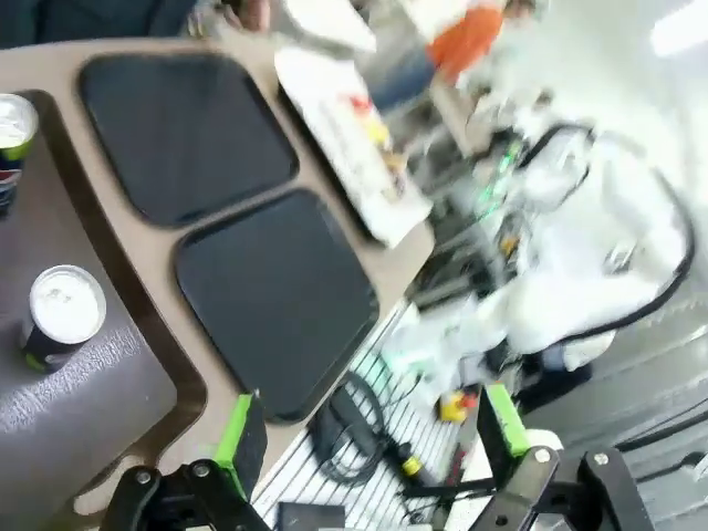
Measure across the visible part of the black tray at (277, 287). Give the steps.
Actual span ≈ 26.2 cm
Edge pixels: (236, 217), (332, 383)
Span in the image = √((332 - 236)² + (383 - 217)²) = 192 px
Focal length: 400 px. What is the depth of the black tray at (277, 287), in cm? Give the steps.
Distance from the camera = focal length × actual span / span in the image = 400 × 26.2 / 192 = 54.6 cm
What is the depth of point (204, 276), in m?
0.440
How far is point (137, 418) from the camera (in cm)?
31.6
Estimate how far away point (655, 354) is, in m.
2.830
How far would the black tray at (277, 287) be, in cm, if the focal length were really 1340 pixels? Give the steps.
Distance from the camera = focal length × actual span / span in the image = 1340 × 26.2 / 192 = 182.9 cm
